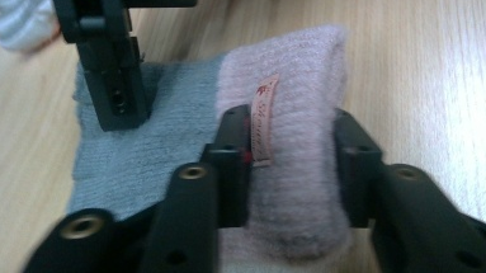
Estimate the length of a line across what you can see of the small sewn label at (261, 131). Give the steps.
True size ≈ 3.3 cm
Endpoints: (259, 166), (266, 78)
Apparent size = √((266 − 259)² + (166 − 78)²) = 88 px
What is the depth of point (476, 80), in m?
0.106
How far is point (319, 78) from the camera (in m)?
0.094
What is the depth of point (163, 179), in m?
0.119
